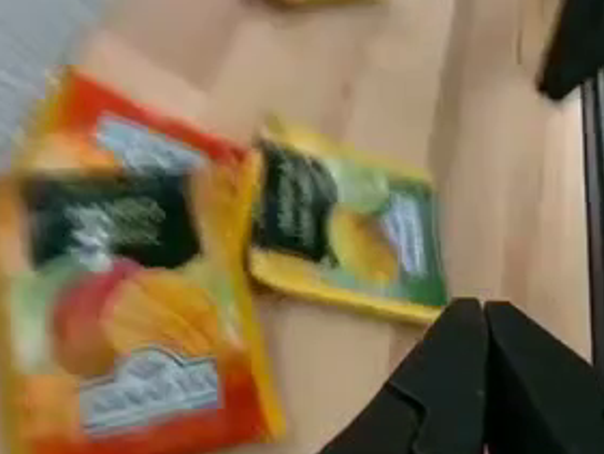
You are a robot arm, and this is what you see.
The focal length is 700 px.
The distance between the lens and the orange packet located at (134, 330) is 18.0 cm.
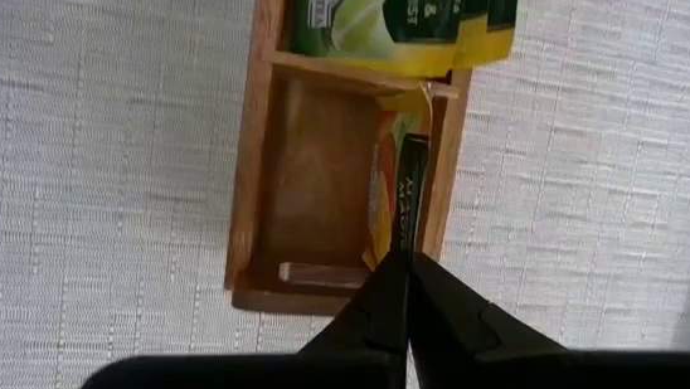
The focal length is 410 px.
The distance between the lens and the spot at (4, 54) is 17.0 cm.
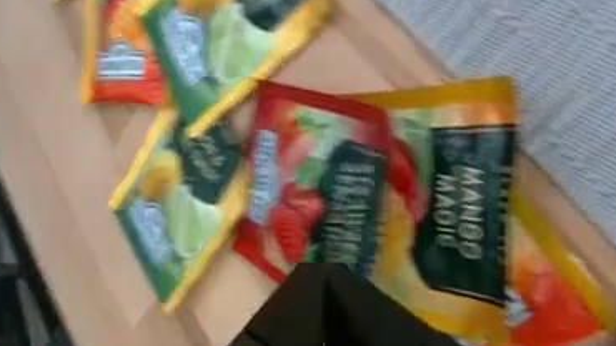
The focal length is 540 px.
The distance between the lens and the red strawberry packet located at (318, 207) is 17.4 cm.
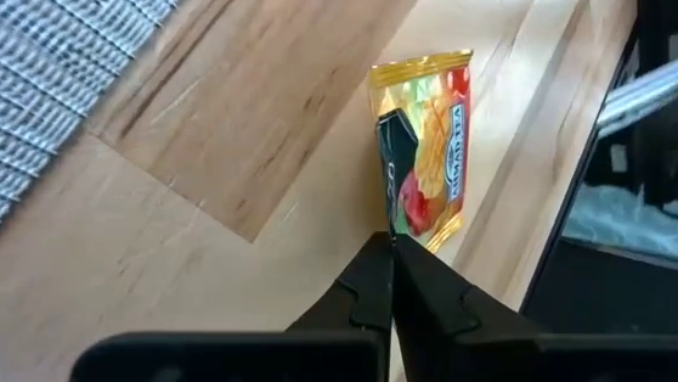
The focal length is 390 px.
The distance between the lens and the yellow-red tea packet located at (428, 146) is 10.5 cm.
